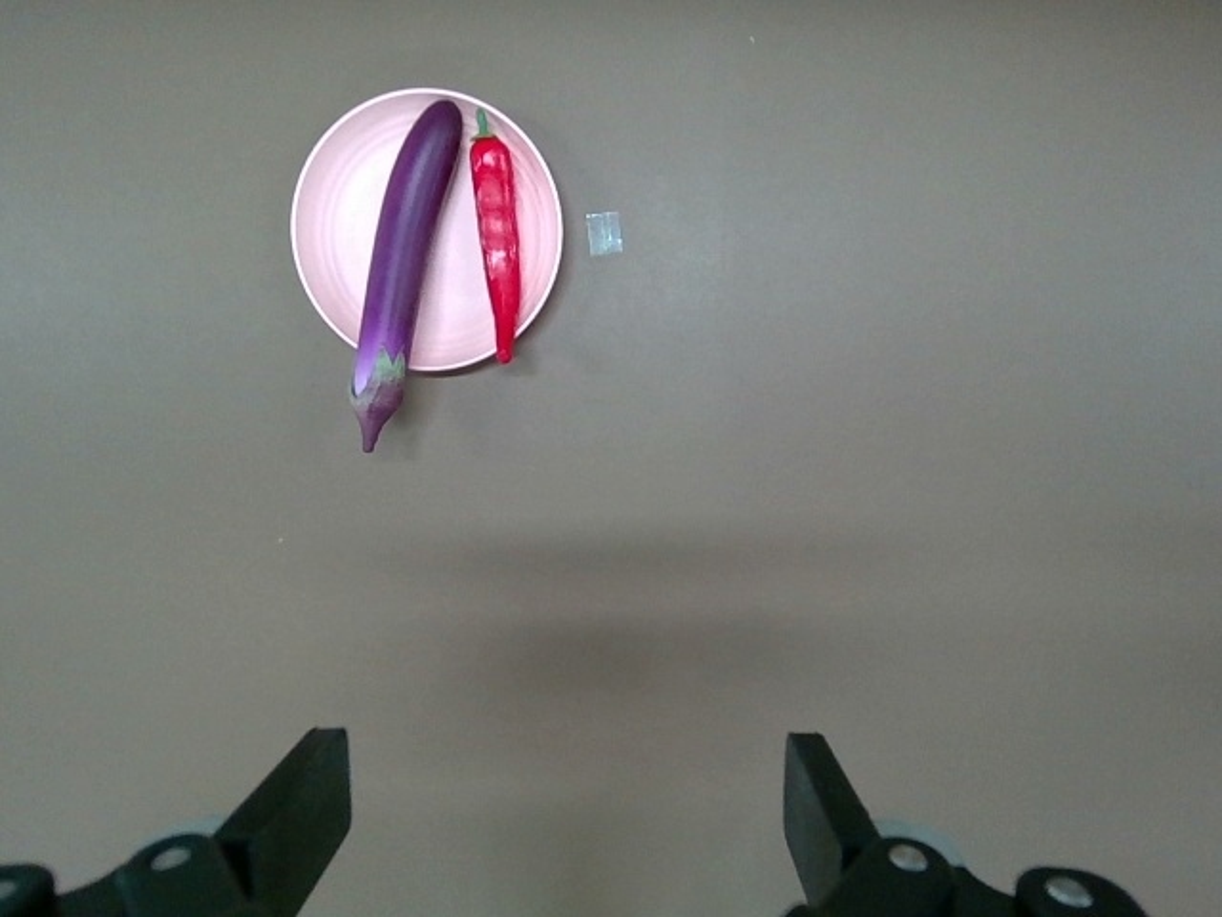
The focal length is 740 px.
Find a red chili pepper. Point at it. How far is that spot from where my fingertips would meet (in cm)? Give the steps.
Where the fingertips would meet: pixel (570, 746), depth ≈ 16.4 cm
Red chili pepper: pixel (489, 153), depth ≈ 51.5 cm
Ahead = object depth − fingertip depth = 51.5 − 16.4 = 35.1 cm
Right of the fingertips ≈ -7.9 cm
Down from the fingertips ≈ -28.1 cm
Straight-line distance = √(ahead² + right² + down²) = √(35.1² + (-7.9)² + (-28.1)²) = 45.7 cm
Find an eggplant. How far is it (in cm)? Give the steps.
Position in the image: (422, 172)
Edge pixels: (362, 433), (437, 101)
Size in pixels = √((437 − 362)² + (433 − 101)²) = 340 px
Actual size ≈ 23.8 cm
Depth = focal length × actual size ÷ size in pixels = 740 × 23.8 ÷ 340 = 51.8 cm
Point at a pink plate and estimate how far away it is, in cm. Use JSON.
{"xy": [340, 186], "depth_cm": 53.9}
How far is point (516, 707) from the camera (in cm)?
59.7
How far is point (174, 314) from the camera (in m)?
0.569
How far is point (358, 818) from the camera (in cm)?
61.6
